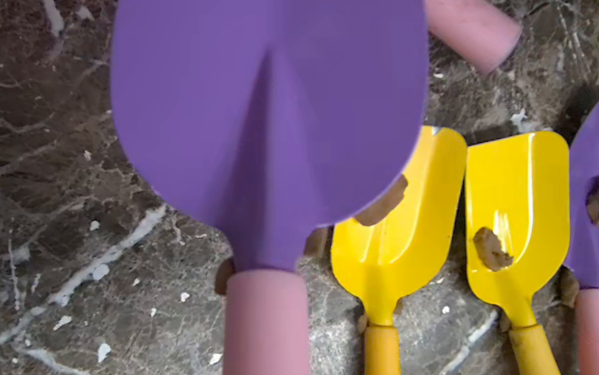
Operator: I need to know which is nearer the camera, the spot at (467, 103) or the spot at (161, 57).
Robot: The spot at (161, 57).
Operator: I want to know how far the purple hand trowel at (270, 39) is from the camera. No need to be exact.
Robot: 10 centimetres.
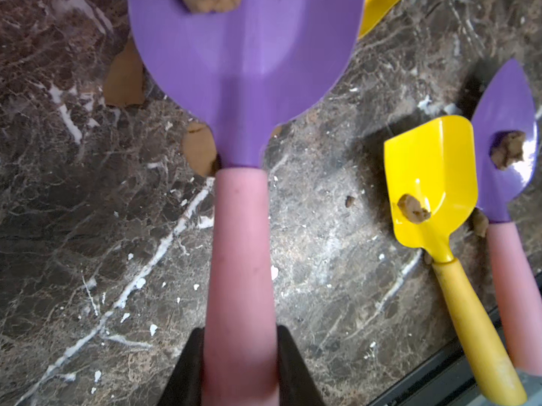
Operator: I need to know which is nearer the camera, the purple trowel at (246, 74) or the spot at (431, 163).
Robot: The purple trowel at (246, 74).
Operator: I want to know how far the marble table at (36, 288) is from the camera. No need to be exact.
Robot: 16 centimetres.
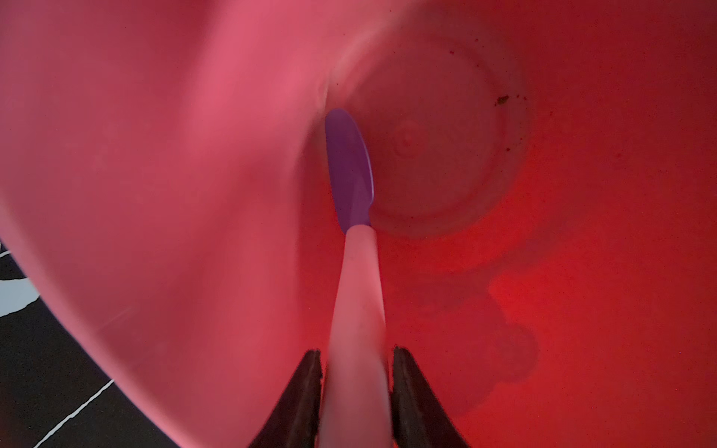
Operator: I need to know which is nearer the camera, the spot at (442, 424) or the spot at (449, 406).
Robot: The spot at (442, 424).
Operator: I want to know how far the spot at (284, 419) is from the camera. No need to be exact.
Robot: 6 centimetres.
